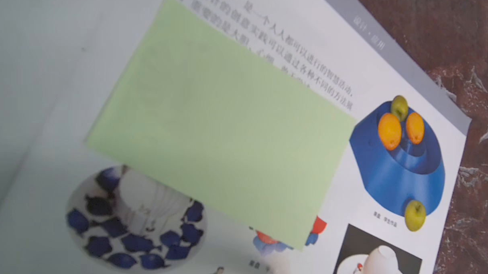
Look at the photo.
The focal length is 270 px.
1. Which way, right or left, would the pale green sticky note travel in the picture if someone kicked it straight at the booklet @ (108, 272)?
[A] left
[B] right
[A]
2. If the booklet were pushed a little toward the right edge of the frame, would it get farther from the centre?
[A] yes
[B] no
[B]
